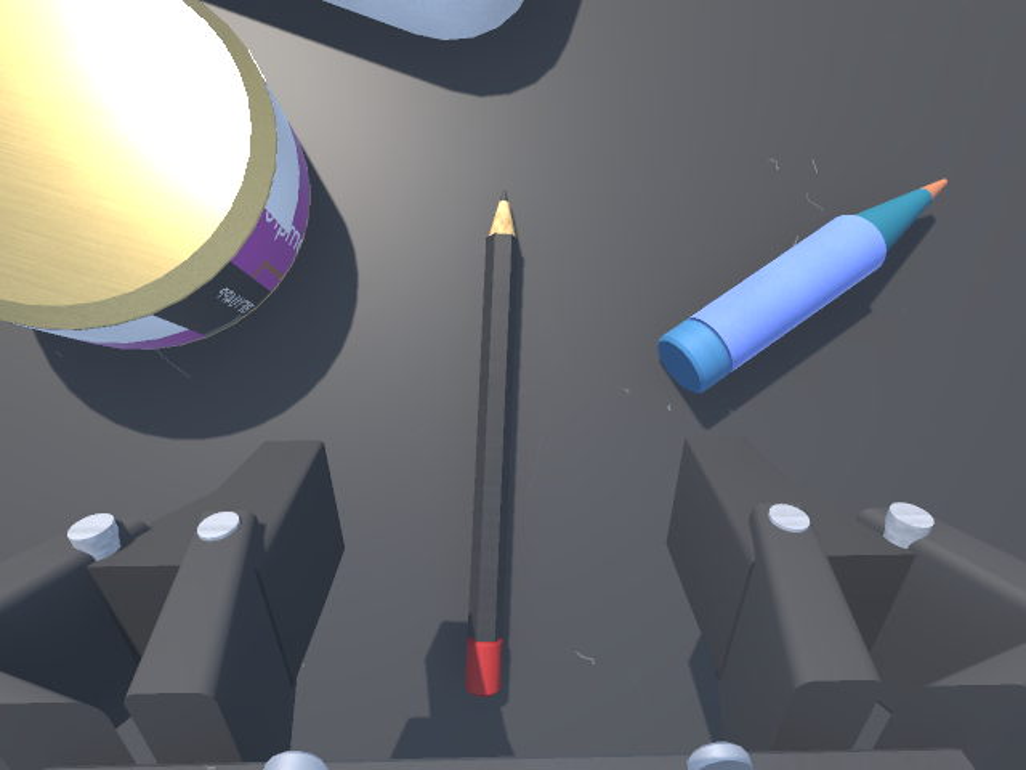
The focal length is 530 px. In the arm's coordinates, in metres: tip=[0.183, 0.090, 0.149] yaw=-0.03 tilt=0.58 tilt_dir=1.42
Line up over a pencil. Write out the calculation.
Pencil: at (492, 457)
Spot straight below the gripper: (491, 475)
Error right in the image ≈ 0.000 m
Error up in the image ≈ 0.005 m
Image right, in the arm's axes = (cos(yaw), sin(yaw)) = (cos(-0.03), sin(-0.03)) = (1.000, -0.030)
Image up, in the arm's axes = (-sin(yaw), cos(yaw)) = (0.030, 1.000)
Move = error right * image right + error up * image up = 0.000 * (1.000, -0.030) + 0.005 * (0.030, 1.000) = (0.000, 0.005) m
Goal = tip + move = (0.183, 0.090) + (0.000, 0.005) = (0.183, 0.095) m
Distance to move = sqrt(0.000^2 + 0.005^2) = 0.005 m
Lined up already (within 0.02 m)? 0.005 < 0.02, so yes
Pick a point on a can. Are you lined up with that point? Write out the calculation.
Can: at (140, 174)
Spot straight below the gripper: (491, 475)
Error right in the image ≈ -0.077 m
Error up in the image ≈ 0.068 m
Image right, in the arm's axes = (cos(yaw), sin(yaw)) = (cos(-0.03), sin(-0.03)) = (1.000, -0.030)
Image up, in the arm's axes = (-sin(yaw), cos(yaw)) = (0.030, 1.000)
Move = error right * image right + error up * image up = -0.077 * (1.000, -0.030) + 0.068 * (0.030, 1.000) = (-0.075, 0.070) m
Goal = tip + move = (0.183, 0.090) + (-0.075, 0.070) = (0.108, 0.160) m
Distance to move = sqrt((-0.075)^2 + 0.070^2) = 0.103 m
Lined up (within 0.02 m)? 0.103 >= 0.02, so no
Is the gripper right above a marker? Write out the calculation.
Marker: at (787, 291)
Spot straight below the gripper: (491, 475)
Error right in the image ≈ 0.079 m
Error up in the image ≈ 0.048 m
Image right, in the arm's axes = (cos(yaw), sin(yaw)) = (cos(-0.03), sin(-0.03)) = (1.000, -0.030)
Image up, in the arm's axes = (-sin(yaw), cos(yaw)) = (0.030, 1.000)
Move = error right * image right + error up * image up = 0.079 * (1.000, -0.030) + 0.048 * (0.030, 1.000) = (0.080, 0.046) m
Goal = tip + move = (0.183, 0.090) + (0.080, 0.046) = (0.263, 0.136) m
Distance to move = sqrt(0.080^2 + 0.046^2) = 0.092 m
Lined up (within 0.02 m)? 0.092 >= 0.02, so no
